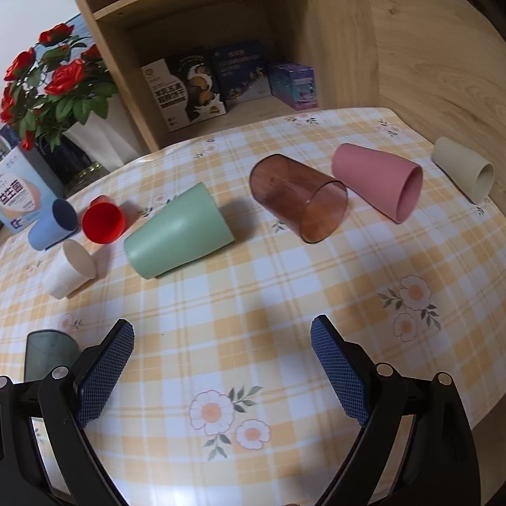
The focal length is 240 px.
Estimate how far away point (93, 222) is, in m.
0.322
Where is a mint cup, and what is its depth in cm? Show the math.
Position in the image: (190, 229)
Edges: (160, 210), (188, 262)
Size in pixels = √((188 − 160)² + (262 − 210)²) = 59 px
Real size ≈ 6.0 cm
Depth = focal length × real size ÷ size in pixels = 240 × 6.0 ÷ 59 = 24.4 cm
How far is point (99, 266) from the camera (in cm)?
31.4
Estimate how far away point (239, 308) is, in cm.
22.0
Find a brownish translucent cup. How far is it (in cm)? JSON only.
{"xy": [298, 194], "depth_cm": 20.3}
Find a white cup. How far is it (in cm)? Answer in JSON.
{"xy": [73, 266], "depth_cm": 25.9}
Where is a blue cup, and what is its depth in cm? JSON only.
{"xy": [58, 222], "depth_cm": 35.3}
